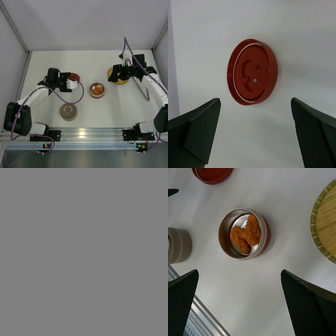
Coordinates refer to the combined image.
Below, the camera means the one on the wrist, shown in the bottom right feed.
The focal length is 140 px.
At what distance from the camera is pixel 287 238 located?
306 mm

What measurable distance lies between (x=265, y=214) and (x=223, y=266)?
179 millimetres

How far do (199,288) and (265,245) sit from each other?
0.866ft

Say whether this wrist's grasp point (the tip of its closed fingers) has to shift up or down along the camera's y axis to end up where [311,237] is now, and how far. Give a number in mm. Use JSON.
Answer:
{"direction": "up", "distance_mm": 52}

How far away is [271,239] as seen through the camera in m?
0.320

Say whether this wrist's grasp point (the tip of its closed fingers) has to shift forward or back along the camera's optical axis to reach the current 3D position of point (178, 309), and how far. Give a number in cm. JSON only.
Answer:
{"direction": "back", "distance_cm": 5.0}

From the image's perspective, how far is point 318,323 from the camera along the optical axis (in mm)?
81

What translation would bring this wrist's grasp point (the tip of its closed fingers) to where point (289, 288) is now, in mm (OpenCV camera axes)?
(48, 11, -24)

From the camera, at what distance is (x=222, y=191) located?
0.371 m

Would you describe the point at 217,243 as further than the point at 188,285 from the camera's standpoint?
Yes

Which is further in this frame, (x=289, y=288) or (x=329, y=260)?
(x=329, y=260)

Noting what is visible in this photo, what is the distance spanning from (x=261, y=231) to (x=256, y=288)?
145mm

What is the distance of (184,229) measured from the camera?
1.449 ft

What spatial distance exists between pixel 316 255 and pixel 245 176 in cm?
24.9

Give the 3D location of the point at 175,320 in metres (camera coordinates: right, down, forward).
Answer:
(-0.055, 0.050, 0.094)

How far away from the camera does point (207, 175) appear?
0.356m

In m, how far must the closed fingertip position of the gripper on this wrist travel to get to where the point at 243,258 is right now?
0.145

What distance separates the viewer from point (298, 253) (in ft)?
0.975

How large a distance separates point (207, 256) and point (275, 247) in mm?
207

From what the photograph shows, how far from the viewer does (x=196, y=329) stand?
1.426ft

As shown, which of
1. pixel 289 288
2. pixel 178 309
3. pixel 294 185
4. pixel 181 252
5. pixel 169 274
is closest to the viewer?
pixel 178 309

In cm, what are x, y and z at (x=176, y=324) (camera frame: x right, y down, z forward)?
(-5.5, 5.3, 9.4)

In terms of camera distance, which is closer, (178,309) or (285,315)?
(178,309)

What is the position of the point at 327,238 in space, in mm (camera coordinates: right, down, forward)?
(139, -25, 262)

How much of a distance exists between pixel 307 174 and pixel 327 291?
272 millimetres

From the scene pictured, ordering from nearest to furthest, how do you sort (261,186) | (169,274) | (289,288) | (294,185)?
1. (289,288)
2. (294,185)
3. (261,186)
4. (169,274)

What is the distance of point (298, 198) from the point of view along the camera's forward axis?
293 millimetres
